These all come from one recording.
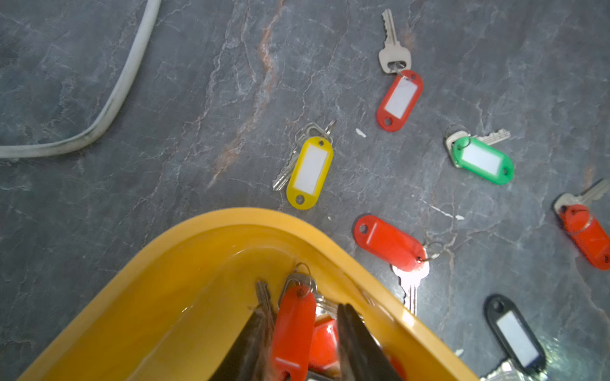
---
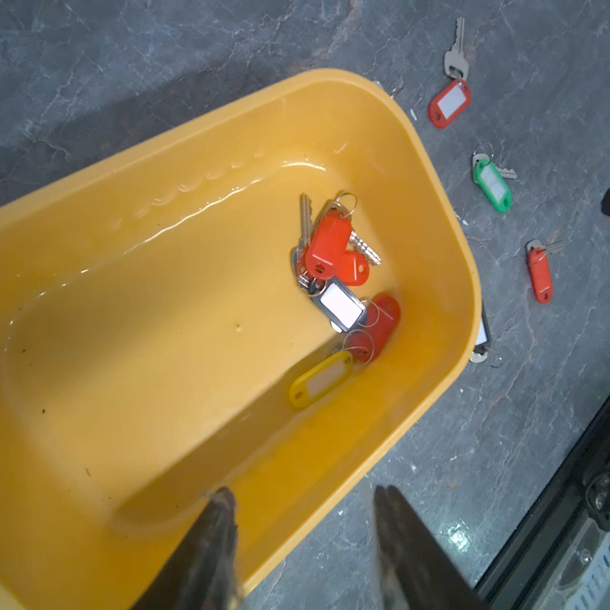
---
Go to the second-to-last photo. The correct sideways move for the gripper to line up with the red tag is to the right.
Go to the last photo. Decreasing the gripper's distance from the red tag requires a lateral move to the right.
